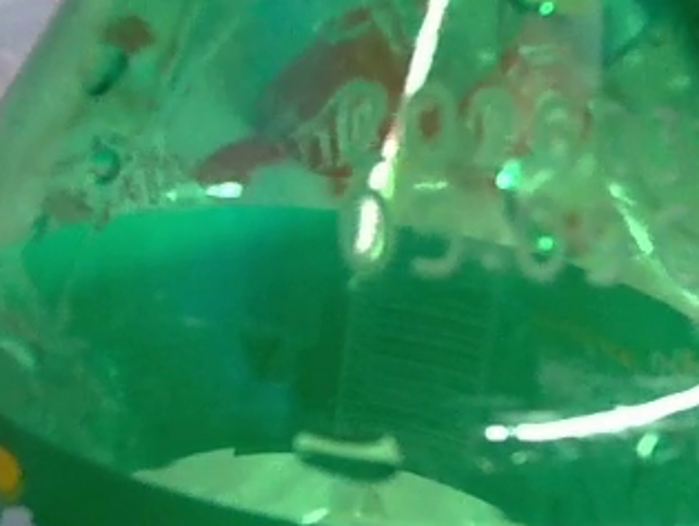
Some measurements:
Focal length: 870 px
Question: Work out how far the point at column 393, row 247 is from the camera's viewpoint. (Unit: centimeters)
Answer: Close to 5.2 centimeters.

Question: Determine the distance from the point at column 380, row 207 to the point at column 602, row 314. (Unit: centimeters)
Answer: Just about 1.4 centimeters.

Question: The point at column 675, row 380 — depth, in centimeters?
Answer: Estimated at 5.2 centimeters.

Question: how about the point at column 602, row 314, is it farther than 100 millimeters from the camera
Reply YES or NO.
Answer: NO

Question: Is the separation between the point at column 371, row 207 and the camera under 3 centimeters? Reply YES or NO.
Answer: NO

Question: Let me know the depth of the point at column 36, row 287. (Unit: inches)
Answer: Estimated at 2.1 inches.

